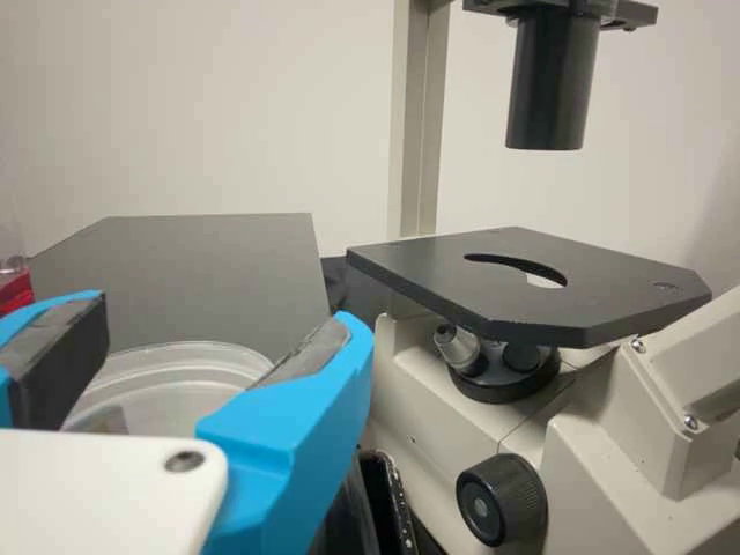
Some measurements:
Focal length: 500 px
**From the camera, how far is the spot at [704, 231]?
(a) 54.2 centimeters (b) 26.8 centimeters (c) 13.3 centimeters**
a

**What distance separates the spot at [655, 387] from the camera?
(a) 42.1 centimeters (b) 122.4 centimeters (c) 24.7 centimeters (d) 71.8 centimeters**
c

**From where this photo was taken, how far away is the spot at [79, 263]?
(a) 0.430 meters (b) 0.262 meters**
a

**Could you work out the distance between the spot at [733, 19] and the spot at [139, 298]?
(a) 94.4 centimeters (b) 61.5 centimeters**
b

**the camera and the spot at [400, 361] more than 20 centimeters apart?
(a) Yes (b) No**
a

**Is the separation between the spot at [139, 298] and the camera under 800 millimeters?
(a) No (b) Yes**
b

